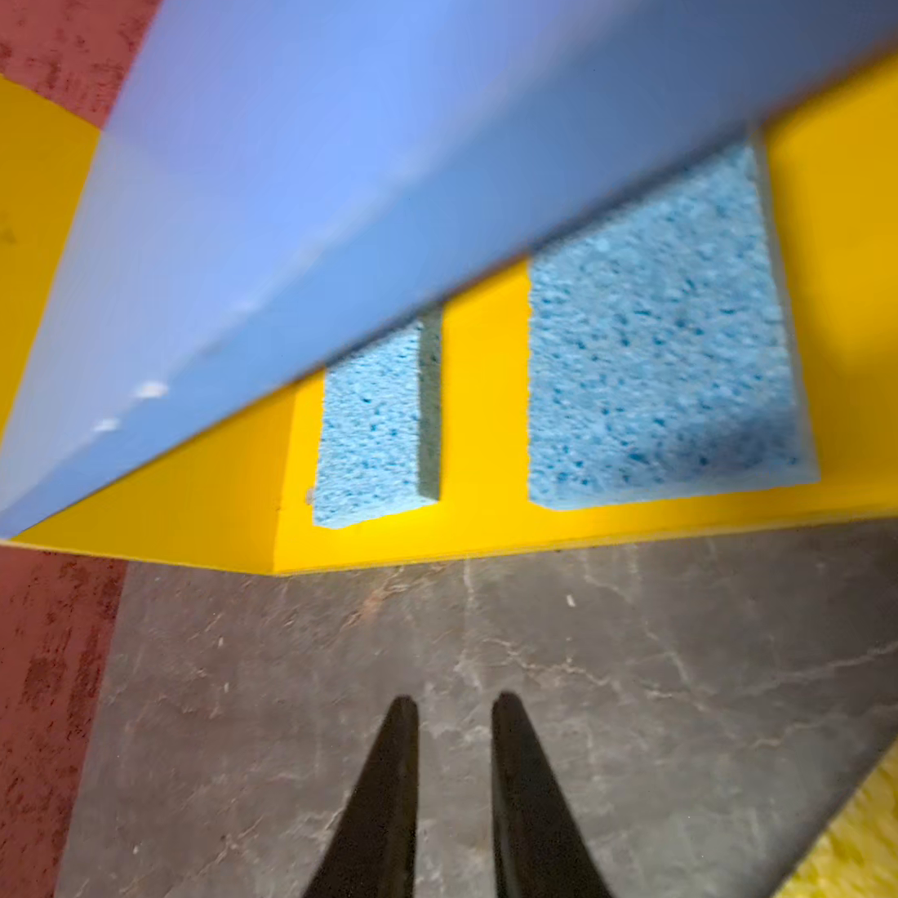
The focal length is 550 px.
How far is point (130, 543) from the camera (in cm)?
25.8
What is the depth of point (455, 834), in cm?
18.9
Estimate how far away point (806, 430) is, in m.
0.123
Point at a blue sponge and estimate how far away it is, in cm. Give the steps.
Pixel: (664, 410)
Opposite edges: (529, 356), (786, 310)
Apparent span = sqrt((786 - 529)^2 + (356 - 310)^2) = 261 px
Actual span ≈ 7.4 cm
Depth = focal length * actual span / apparent span = 550 * 7.4 / 261 = 15.6 cm
